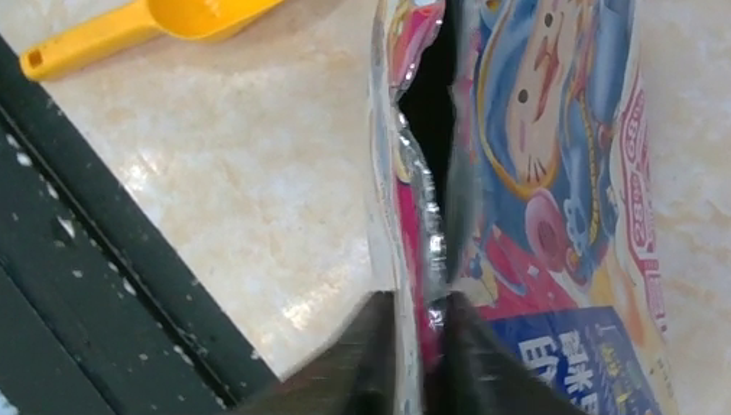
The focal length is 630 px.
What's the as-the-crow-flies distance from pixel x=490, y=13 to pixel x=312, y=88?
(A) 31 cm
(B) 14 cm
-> A
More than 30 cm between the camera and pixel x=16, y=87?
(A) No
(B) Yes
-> B
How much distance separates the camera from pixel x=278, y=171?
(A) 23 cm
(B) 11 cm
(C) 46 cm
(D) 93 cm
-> C
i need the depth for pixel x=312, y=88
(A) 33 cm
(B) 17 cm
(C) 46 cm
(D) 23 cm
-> C
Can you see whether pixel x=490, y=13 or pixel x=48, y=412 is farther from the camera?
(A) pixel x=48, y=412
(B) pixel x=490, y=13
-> A
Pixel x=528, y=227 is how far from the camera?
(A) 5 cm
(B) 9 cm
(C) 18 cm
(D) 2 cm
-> C
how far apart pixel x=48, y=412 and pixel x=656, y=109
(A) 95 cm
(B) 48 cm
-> B
